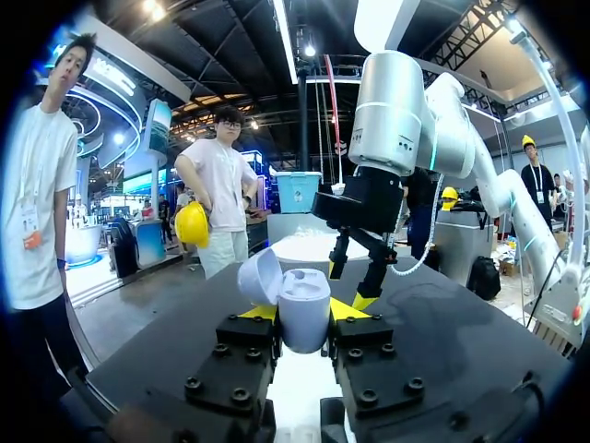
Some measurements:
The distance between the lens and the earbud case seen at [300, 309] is 8 centimeters.
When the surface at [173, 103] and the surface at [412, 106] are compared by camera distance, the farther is the surface at [173, 103].
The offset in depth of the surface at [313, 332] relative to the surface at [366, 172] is -15 centimeters.
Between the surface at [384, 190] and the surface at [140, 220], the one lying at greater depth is the surface at [140, 220].
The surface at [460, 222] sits 146 centimeters from the camera.
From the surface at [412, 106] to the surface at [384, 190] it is 12 centimeters.
